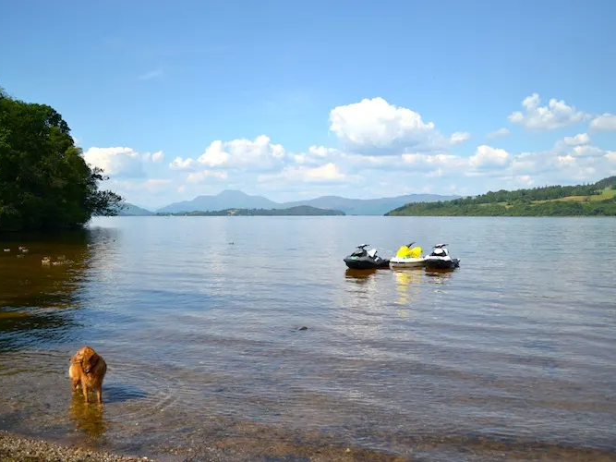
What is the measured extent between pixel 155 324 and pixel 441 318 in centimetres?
1104

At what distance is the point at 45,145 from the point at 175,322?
61.9 m

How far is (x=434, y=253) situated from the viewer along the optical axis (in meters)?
40.0

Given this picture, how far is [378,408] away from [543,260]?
4116 cm

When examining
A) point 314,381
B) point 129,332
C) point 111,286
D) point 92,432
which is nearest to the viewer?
point 92,432

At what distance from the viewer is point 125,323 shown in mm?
18746

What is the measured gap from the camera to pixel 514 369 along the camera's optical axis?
44.1 feet

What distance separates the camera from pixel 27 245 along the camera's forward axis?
2108 inches

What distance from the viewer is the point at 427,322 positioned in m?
20.0

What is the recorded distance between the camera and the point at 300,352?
49.2 feet

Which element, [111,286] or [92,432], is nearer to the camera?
[92,432]

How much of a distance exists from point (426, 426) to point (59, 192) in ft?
246

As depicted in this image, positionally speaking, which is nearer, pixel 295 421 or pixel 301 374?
pixel 295 421

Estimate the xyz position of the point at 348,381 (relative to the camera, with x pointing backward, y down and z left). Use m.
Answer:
(-12.36, 3.59, -0.97)

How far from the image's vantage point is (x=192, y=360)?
547 inches

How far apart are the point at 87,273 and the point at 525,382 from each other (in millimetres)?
29029

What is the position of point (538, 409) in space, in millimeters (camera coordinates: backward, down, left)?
(-10559, 3679, -4753)

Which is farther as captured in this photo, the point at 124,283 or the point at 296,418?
the point at 124,283

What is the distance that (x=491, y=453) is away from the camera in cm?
853

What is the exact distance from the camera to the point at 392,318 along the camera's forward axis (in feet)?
68.6

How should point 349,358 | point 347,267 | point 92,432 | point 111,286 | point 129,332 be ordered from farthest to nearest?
point 347,267
point 111,286
point 129,332
point 349,358
point 92,432

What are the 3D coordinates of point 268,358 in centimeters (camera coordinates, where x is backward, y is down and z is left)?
(-1423, 351, 108)

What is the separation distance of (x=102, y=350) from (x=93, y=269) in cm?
2305
